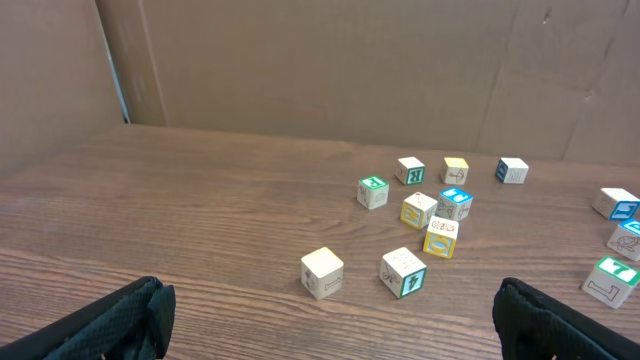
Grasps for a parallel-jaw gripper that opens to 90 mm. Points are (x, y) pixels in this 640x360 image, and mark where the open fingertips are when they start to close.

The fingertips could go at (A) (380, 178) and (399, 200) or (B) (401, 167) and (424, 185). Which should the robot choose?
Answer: B

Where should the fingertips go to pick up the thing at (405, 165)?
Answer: [[389, 173], [430, 179]]

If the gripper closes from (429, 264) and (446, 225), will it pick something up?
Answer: Yes

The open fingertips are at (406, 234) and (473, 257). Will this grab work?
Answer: Yes

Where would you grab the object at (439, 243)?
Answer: [[416, 236], [463, 250]]

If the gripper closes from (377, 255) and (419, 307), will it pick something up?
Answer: Yes

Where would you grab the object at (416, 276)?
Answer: [[364, 265], [441, 292]]

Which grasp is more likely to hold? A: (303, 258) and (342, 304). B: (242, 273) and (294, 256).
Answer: A

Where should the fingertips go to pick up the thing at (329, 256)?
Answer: [[300, 256], [347, 306]]

